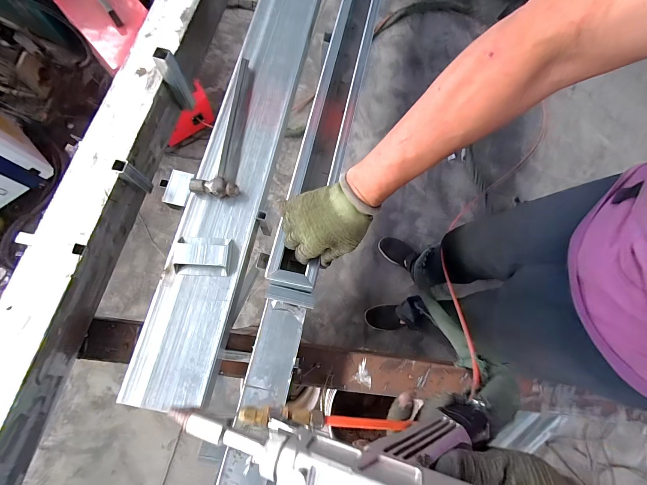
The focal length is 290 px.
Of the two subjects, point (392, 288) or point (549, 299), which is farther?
point (392, 288)

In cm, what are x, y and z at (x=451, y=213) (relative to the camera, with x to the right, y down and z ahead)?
(64.4, -14.4, 144.2)

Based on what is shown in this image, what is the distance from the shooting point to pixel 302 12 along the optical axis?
766 millimetres

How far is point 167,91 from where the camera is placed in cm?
63.3

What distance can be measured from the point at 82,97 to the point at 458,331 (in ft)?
5.585

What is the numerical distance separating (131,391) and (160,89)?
601 mm

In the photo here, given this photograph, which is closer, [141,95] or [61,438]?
[141,95]

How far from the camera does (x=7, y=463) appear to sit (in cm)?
46.5

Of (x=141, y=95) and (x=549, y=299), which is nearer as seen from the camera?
(x=549, y=299)

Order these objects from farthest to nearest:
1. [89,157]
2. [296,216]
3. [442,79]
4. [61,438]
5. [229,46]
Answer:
[229,46] → [61,438] → [89,157] → [296,216] → [442,79]

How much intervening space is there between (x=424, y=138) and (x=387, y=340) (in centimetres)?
111.5

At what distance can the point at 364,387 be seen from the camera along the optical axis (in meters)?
0.608

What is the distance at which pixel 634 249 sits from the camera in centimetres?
33.9

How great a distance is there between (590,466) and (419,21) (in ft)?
7.861

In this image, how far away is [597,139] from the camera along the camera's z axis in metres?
1.552

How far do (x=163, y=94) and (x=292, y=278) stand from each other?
51.5 centimetres

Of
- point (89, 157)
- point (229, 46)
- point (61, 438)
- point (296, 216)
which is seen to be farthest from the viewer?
point (229, 46)

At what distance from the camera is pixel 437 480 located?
185mm

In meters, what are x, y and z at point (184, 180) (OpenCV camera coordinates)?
(-0.294, -0.130, 0.609)

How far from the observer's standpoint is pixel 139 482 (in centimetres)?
105.3

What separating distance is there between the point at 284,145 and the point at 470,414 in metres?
1.354

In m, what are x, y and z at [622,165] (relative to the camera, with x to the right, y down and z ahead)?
(1.745, -0.450, 1.664)

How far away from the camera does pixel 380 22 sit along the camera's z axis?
1669mm
